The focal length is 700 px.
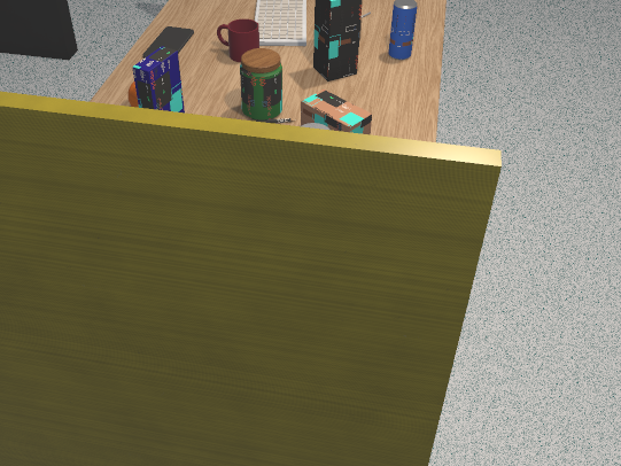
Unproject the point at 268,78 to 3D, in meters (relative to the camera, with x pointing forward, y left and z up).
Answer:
(1.349, 0.083, 0.301)

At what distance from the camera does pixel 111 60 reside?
2.79 meters

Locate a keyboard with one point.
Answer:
(281, 13)

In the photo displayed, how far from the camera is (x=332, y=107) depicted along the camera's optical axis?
1.31 metres

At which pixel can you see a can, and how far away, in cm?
(402, 28), 155.3 cm

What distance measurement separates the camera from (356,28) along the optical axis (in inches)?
58.21

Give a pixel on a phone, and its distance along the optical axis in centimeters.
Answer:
(170, 39), 165.0 centimeters

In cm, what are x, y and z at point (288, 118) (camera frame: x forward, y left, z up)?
(141.4, 4.5, 23.3)

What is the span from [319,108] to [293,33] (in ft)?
1.42

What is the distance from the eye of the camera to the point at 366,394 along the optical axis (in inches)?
28.22

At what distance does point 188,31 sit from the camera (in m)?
1.68

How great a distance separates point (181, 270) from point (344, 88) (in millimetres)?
962

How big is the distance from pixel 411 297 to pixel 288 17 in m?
1.27

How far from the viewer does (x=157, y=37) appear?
165.7 centimetres

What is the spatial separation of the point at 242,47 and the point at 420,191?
1130 mm

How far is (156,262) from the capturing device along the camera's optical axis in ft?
2.10

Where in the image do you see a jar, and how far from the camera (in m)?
(261,84), 1.355 m

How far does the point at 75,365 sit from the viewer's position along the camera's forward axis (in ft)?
2.56
